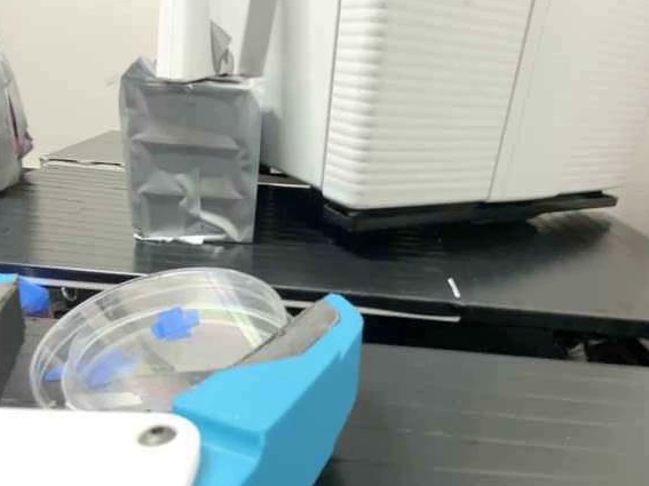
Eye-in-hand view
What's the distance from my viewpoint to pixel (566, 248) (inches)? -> 16.2 in
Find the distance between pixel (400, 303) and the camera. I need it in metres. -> 0.305 m
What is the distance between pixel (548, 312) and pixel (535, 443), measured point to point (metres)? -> 0.135 m
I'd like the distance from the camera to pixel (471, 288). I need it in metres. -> 0.325 m
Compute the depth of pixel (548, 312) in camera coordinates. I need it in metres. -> 0.303 m
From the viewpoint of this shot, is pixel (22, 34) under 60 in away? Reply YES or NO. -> YES
